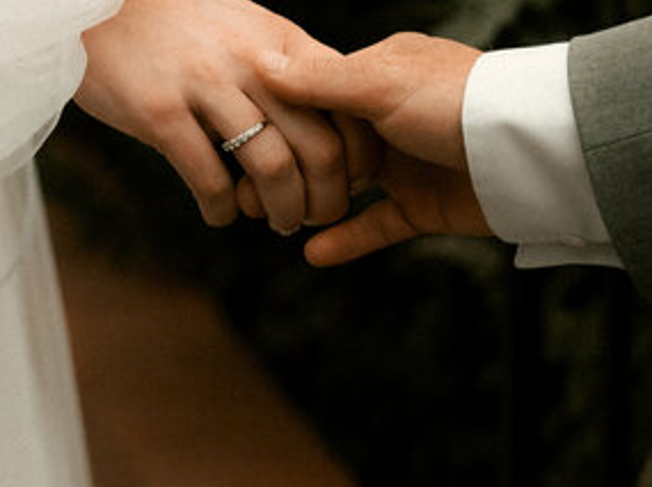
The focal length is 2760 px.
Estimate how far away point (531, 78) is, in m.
1.098
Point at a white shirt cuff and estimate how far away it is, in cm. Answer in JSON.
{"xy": [531, 158], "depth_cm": 109.3}
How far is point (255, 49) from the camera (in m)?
1.101
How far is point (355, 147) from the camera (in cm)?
114.9
